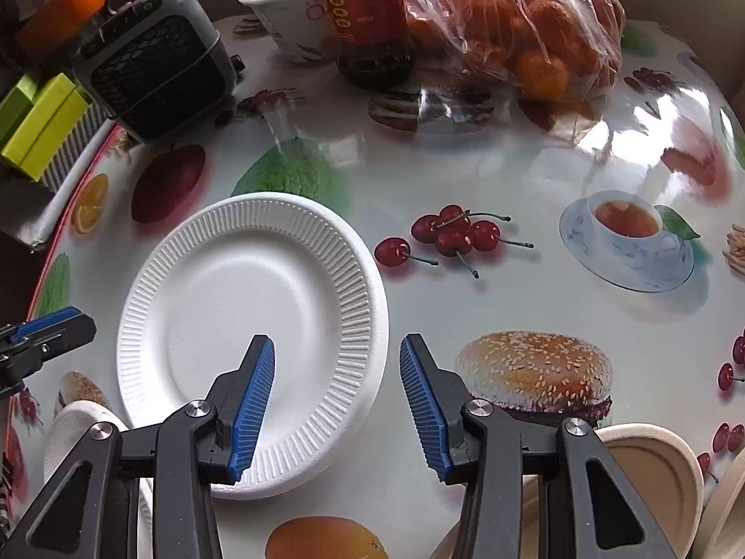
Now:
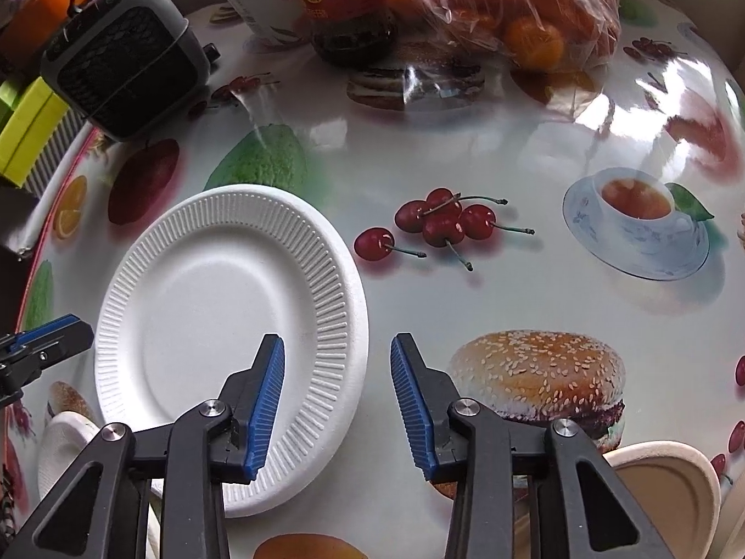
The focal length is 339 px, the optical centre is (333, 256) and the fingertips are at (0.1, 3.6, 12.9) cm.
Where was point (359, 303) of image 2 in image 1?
[381, 302]
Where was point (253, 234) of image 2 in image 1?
[281, 238]
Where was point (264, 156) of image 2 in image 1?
[291, 167]
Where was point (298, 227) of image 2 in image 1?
[325, 233]
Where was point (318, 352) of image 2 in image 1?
[343, 344]
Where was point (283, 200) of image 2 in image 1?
[311, 209]
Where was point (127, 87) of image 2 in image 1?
[158, 91]
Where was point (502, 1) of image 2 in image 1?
[514, 35]
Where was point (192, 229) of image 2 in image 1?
[222, 231]
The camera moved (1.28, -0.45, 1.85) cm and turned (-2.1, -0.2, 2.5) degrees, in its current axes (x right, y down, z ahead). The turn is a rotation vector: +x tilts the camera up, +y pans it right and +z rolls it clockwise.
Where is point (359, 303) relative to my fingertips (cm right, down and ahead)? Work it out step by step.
Match in image 1: (381, 302)
Lens distortion: small
Corrected for the turn = (381, 302) rotated by (2.1, 0.2, -2.5) degrees = (384, 287)
Shift in x = 384 − 359 = 25 px
Pixels from centre = 384 − 333 = 51 px
Depth = (focal length × move right − pixels from centre × move ahead) ÷ shift = (339 × 1.28 − 51 × 1.85) ÷ 25 = (433.92 − 94.35) ÷ 25 = 339.57 ÷ 25 = 13.6 cm
Right of the camera = (x − centre x) × depth ÷ focal length = (359 − 333) × 13.6 ÷ 339 = 1.0 cm
Down from the camera = (y − centre y) × depth ÷ focal length = (303 − 256) × 13.6 ÷ 339 = 1.9 cm
Offset = (right, down, depth) − fingertips = (1.0, 1.9, 13.6) − (0.1, 3.6, 12.9) = (0.9, -1.7, 0.7) cm
Between the fingers? maybe
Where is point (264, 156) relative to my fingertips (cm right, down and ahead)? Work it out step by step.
Match in image 1: (291, 167)
Lens distortion: small
Corrected for the turn = (291, 167) rotated by (2.1, 0.2, -2.5) degrees = (288, 156)
Shift in x = 288 − 264 = 24 px
Pixels from centre = 288 − 333 = -45 px
Depth = (focal length × move right − pixels from centre × move ahead) ÷ shift = (339 × 1.28 − (-45) × 1.85) ÷ 24 = (433.92 − (-83.25)) ÷ 24 = 517.17 ÷ 24 = 21.5 cm
Right of the camera ≈ -4.5 cm
Down from the camera ≈ -6.6 cm
Offset = (right, down, depth) − fingertips = (-4.5, -6.6, 21.5) − (0.1, 3.6, 12.9) = (-4.6, -10.2, 8.6) cm
Between the fingers? no
